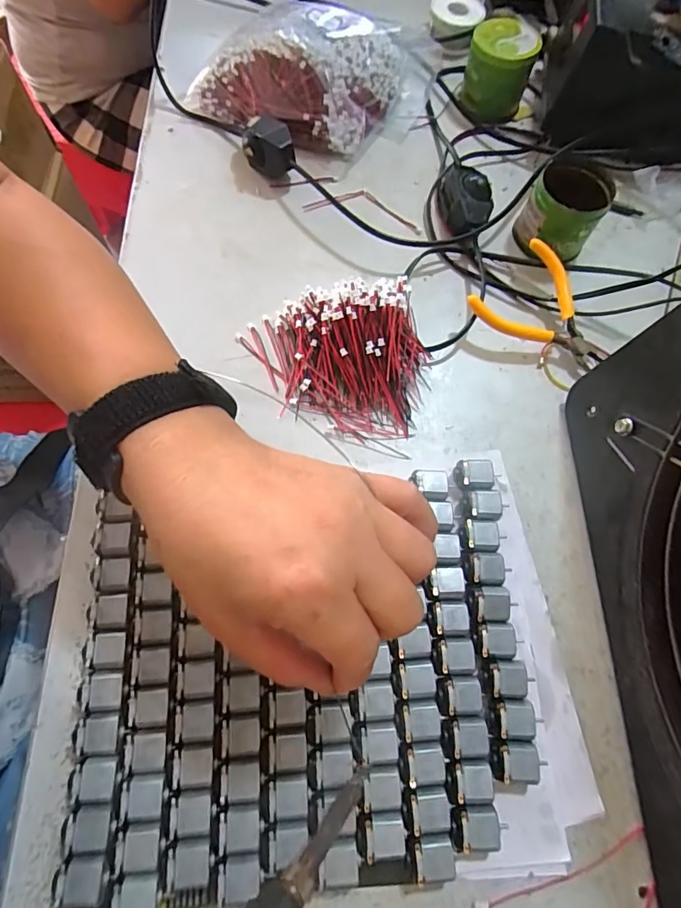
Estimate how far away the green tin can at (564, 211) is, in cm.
37.5
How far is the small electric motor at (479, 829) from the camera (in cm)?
24.1
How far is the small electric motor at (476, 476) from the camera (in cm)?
31.1
